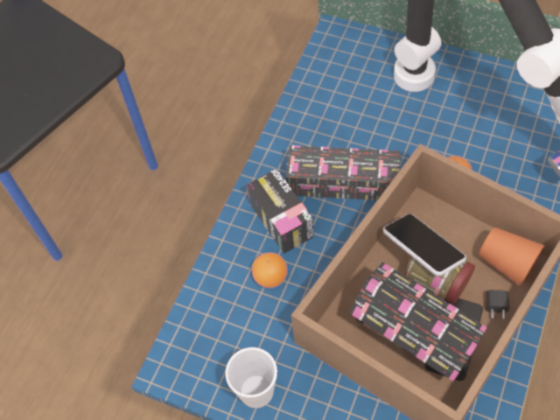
1. Let me know the length of the box near (340, 171).
About 20 centimetres
2. What gripper opening do I need for the cup near (252, 376)?
About 9 centimetres
3. Is the box near (340, 171)'s width under 24 centimetres?
Yep
4. How far apart are the charger near (497, 302) and the box near (340, 171) in real space, point to point?
About 36 centimetres
5. Estimate how far the phone near (424, 244) lies from the cup near (252, 376) in the physical scene.
About 37 centimetres
